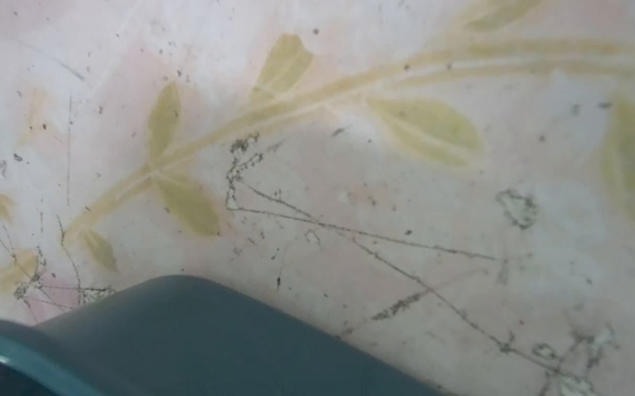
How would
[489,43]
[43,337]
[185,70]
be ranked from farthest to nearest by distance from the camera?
1. [185,70]
2. [489,43]
3. [43,337]

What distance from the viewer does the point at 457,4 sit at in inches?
3.52

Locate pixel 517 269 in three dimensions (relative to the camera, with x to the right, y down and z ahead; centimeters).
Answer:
(5.0, 1.7, 9.4)

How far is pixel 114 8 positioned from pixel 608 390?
17.6 cm

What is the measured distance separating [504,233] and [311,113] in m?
0.058

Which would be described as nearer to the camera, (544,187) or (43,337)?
(43,337)

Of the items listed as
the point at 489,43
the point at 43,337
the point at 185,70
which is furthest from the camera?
the point at 185,70

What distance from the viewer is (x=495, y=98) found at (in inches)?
3.54

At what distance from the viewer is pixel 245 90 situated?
10.6 cm

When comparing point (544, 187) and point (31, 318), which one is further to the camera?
point (31, 318)

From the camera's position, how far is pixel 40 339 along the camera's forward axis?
0.055 metres

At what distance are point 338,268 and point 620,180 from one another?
0.224 ft

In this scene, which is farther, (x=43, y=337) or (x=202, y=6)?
(x=202, y=6)

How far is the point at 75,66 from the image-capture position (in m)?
0.123

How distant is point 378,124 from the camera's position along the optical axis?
98mm

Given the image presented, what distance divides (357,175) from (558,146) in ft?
0.152

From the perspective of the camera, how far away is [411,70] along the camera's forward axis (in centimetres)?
9.4

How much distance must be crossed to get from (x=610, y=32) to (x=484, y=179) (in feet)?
0.118

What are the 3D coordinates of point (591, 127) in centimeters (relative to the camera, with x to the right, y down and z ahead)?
(6.0, -1.4, 8.6)

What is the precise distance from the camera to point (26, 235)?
0.144 metres

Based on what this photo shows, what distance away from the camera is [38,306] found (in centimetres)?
14.9

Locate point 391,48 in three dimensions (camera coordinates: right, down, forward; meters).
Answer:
(0.018, -0.035, 0.094)

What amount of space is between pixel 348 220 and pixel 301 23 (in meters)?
0.053
